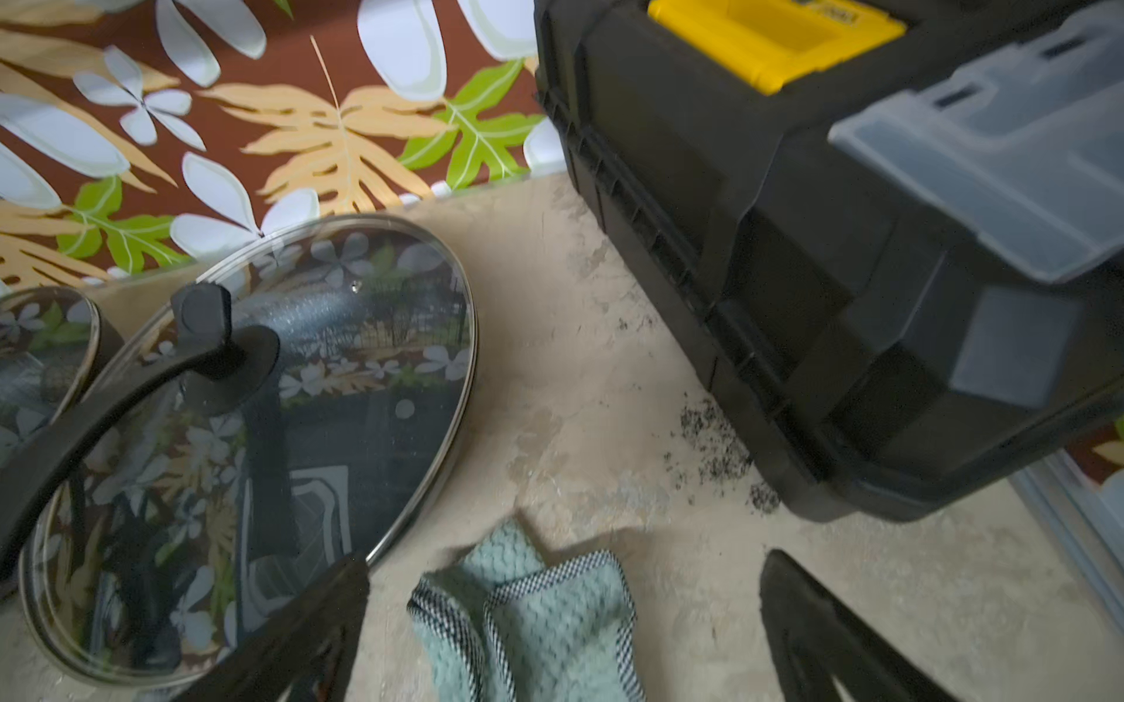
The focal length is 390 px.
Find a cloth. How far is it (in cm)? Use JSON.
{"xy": [524, 630], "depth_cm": 23.7}
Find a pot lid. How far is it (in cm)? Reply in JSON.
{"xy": [224, 495], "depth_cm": 23.5}
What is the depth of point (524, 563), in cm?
25.2
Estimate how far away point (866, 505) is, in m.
0.154
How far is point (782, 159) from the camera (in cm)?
15.2
